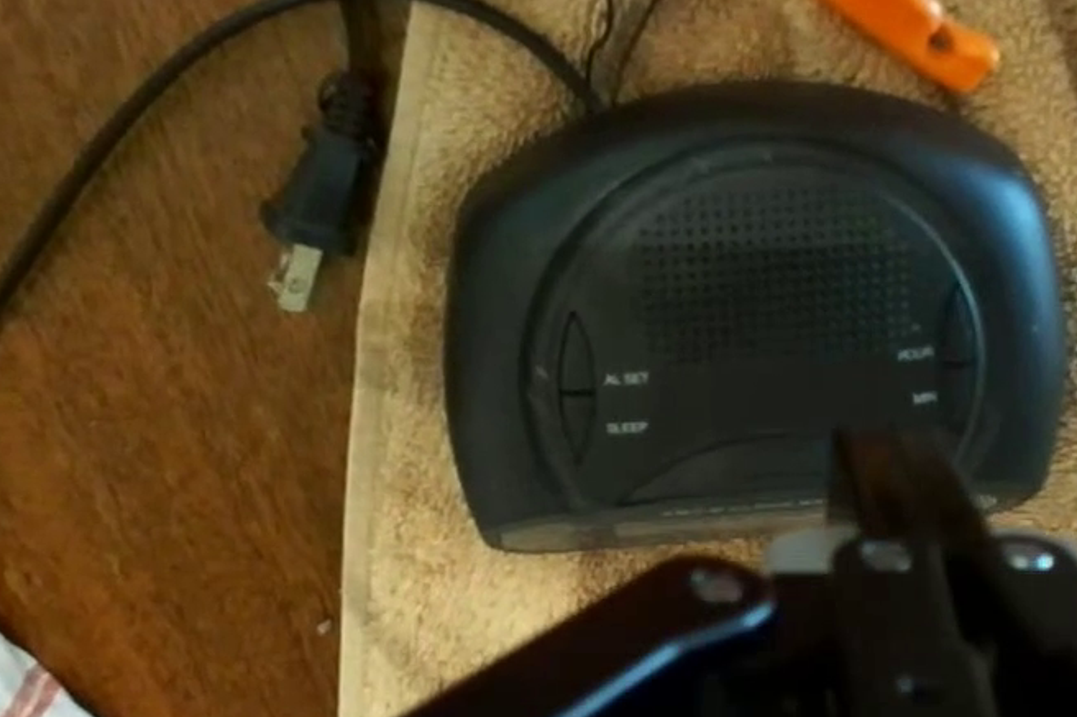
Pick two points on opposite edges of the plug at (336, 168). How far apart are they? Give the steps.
Physical size ≈ 5.0 cm
Opposite edges: (275, 293), (375, 92)
Size in the image = √((375 − 275)² + (293 − 92)²) = 225 px
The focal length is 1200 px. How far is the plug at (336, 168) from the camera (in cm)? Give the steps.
Depth = focal length × physical size ÷ size in the image = 1200 × 5.0 ÷ 225 = 26.7 cm
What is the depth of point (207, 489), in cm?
29.6
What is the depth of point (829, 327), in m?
0.254
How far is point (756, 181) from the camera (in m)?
0.246
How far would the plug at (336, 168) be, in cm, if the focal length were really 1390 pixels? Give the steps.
Depth = focal length × physical size ÷ size in the image = 1390 × 5.0 ÷ 225 = 30.9 cm
